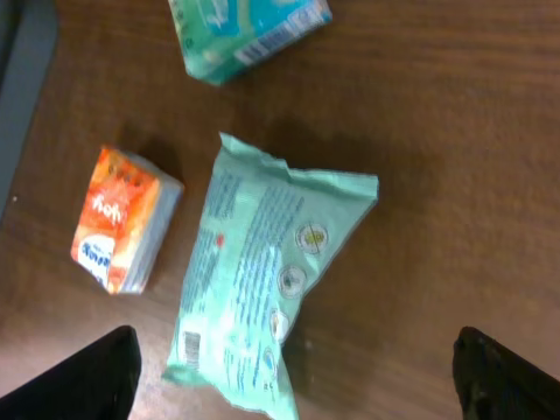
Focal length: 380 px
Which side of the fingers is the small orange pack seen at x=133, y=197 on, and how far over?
3.5 inches to the left.
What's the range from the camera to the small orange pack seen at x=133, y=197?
8.4 inches.
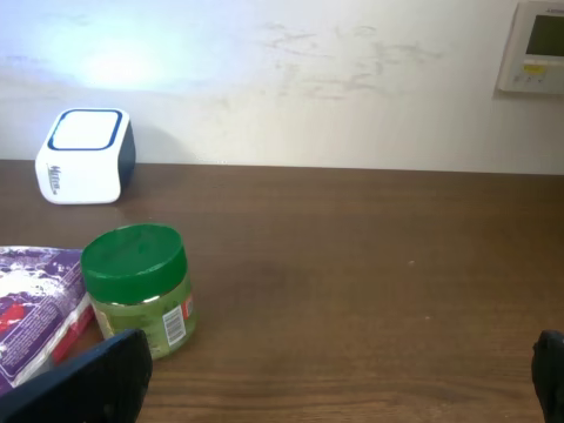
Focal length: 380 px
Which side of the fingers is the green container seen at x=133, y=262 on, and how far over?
5.5 inches to the left.
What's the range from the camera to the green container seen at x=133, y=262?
10.1 inches.
